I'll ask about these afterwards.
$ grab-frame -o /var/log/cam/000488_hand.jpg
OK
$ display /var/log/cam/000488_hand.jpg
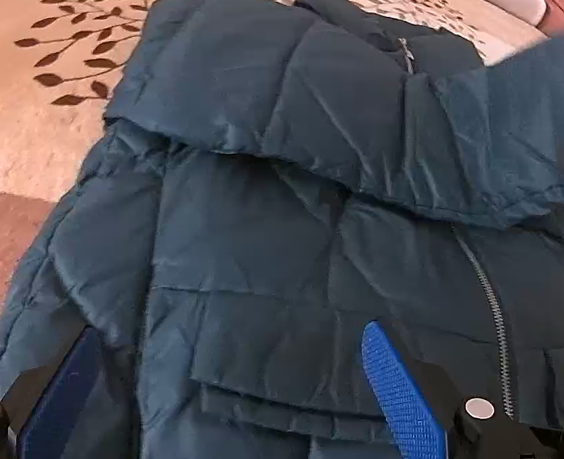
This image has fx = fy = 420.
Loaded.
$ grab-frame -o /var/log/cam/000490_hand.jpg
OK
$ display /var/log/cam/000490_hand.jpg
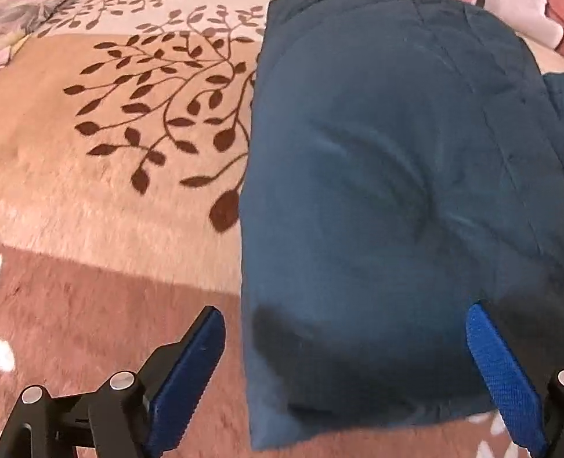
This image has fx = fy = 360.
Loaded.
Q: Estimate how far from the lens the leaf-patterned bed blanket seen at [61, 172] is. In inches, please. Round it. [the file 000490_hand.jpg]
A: 10 inches
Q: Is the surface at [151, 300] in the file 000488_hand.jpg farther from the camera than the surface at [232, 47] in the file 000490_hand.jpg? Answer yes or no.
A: no
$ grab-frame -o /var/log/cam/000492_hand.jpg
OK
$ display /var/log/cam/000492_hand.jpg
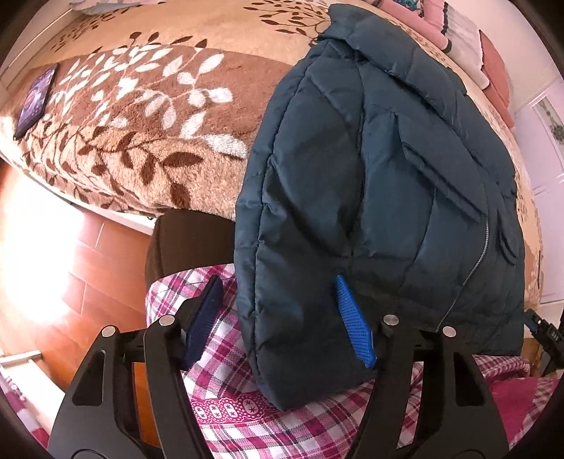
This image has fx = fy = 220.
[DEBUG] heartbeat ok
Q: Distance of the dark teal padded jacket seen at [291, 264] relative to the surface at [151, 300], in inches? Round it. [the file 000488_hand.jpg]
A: 3 inches
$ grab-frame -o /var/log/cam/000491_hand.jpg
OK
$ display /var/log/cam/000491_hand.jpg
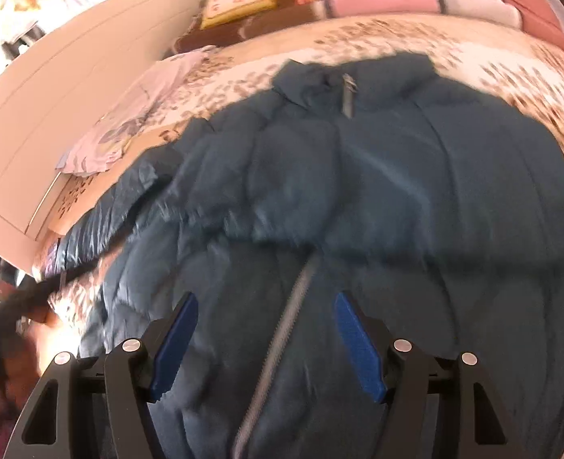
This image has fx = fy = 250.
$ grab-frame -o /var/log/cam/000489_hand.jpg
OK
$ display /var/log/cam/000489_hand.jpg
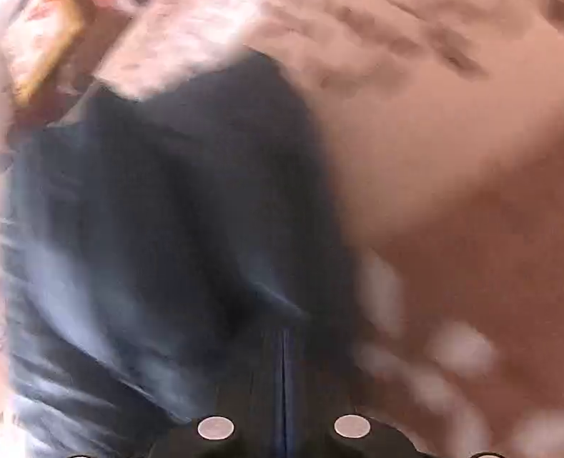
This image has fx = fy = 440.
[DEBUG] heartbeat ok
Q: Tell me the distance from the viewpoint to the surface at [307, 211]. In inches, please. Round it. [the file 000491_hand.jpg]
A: 8 inches
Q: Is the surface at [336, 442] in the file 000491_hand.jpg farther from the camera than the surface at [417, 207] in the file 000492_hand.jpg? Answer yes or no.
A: no
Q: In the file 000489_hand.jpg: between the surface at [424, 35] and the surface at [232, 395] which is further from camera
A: the surface at [424, 35]
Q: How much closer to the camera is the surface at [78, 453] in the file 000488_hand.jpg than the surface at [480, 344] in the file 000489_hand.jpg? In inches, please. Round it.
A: 2 inches
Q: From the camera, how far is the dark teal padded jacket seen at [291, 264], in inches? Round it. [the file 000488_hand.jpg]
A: 8 inches
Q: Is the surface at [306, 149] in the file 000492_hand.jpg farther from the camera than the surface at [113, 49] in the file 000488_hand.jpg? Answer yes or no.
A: no
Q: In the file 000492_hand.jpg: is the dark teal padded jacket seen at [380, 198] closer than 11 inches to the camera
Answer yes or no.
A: yes
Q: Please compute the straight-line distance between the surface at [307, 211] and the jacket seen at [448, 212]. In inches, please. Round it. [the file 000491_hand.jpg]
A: 4 inches
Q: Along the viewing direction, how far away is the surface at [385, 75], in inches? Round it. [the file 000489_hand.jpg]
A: 12 inches
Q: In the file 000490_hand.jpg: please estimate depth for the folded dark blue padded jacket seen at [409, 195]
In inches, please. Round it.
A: 5 inches
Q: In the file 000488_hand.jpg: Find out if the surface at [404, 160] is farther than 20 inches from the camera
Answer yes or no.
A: no
